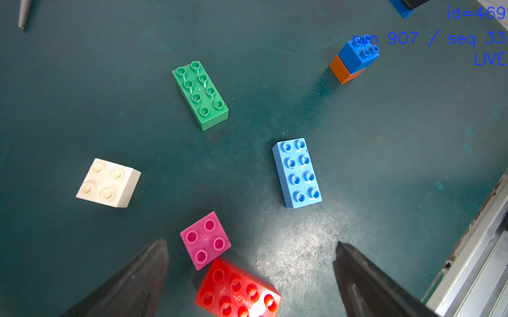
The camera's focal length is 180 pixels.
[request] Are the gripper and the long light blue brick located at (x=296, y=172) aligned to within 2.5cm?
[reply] No
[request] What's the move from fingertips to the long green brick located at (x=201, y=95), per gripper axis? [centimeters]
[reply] It needs 5.0cm left, 5.8cm up and 12.0cm forward.
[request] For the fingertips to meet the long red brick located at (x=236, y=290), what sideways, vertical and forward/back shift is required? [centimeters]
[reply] Roughly 1.2cm left, 6.2cm down and 1.6cm forward.
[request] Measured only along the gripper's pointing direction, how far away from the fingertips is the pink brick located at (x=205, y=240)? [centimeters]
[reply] Approx. 3.8cm.
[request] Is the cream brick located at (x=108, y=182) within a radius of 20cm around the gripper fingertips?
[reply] Yes
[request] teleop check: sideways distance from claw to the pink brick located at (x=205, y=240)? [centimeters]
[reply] 3.8cm left to line up with the pink brick located at (x=205, y=240).
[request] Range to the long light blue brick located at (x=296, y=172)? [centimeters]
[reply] Roughly 17.5cm.
